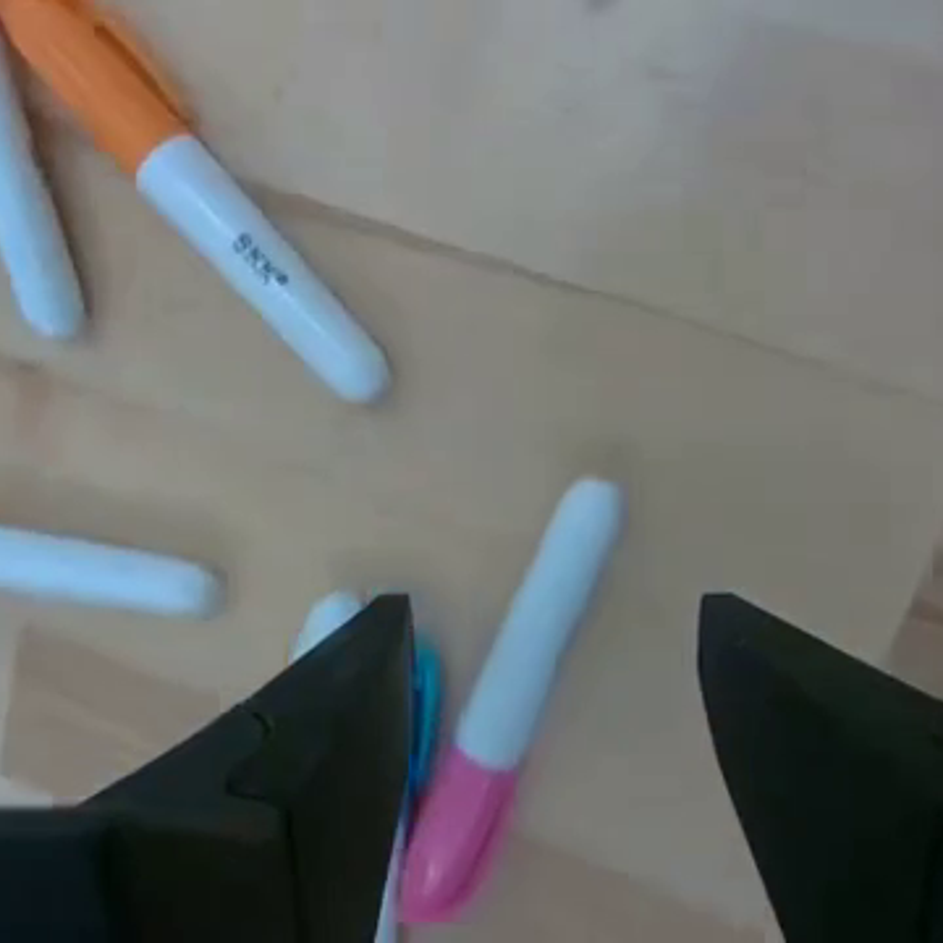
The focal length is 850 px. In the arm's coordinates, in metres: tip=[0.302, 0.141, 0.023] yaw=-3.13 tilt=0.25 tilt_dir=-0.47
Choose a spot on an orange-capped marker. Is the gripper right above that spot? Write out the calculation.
Orange-capped marker: pixel (192, 192)
Going straight down, the gripper lands at: (580, 550)
Gap right in the picture ≈ -0.062 m
Gap up in the picture ≈ 0.056 m
Picture right, in the arm's axes = (cos(yaw), sin(yaw)) = (cos(-3.13), sin(-3.13)) = (-1.000, -0.012)
Picture up, in the arm's axes = (-sin(yaw), cos(yaw)) = (0.012, -1.000)
Move = gap right * picture right + gap up * picture up = -0.062 * (-1.000, -0.012) + 0.056 * (0.012, -1.000) = (0.063, -0.055) m
New position = tip + move = (0.302, 0.141) + (0.063, -0.055) = (0.365, 0.086) m
Distance to move = sqrt(0.063^2 + (-0.055)^2) = 0.084 m
Lined up (within 0.02 m)? 0.084 >= 0.02, so no
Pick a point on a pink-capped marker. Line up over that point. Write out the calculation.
Pink-capped marker: pixel (512, 687)
Going straight down, the gripper lands at: (580, 550)
Gap right in the picture ≈ -0.010 m
Gap up in the picture ≈ -0.024 m
Picture right, in the arm's axes = (cos(yaw), sin(yaw)) = (cos(-3.13), sin(-3.13)) = (-1.000, -0.012)
Picture up, in the arm's axes = (-sin(yaw), cos(yaw)) = (0.012, -1.000)
Move = gap right * picture right + gap up * picture up = -0.010 * (-1.000, -0.012) + (-0.024) * (0.012, -1.000) = (0.010, 0.024) m
New position = tip + move = (0.302, 0.141) + (0.010, 0.024) = (0.312, 0.165) m
Distance to move = sqrt(0.010^2 + 0.024^2) = 0.026 m
Already lined up (within 0.02 m)? 0.026 >= 0.02, so no
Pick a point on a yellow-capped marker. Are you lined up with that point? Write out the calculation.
Yellow-capped marker: pixel (1, 548)
Going straight down, the gripper lands at: (580, 550)
Gap right in the picture ≈ -0.107 m
Gap up in the picture ≈ -0.007 m
Picture right, in the arm's axes = (cos(yaw), sin(yaw)) = (cos(-3.13), sin(-3.13)) = (-1.000, -0.012)
Picture up, in the arm's axes = (-sin(yaw), cos(yaw)) = (0.012, -1.000)
Move = gap right * picture right + gap up * picture up = -0.107 * (-1.000, -0.012) + (-0.007) * (0.012, -1.000) = (0.107, 0.008) m
New position = tip + move = (0.302, 0.141) + (0.107, 0.008) = (0.409, 0.149) m
Distance to move = sqrt(0.107^2 + 0.008^2) = 0.107 m
Lined up (within 0.02 m)? 0.107 >= 0.02, so no
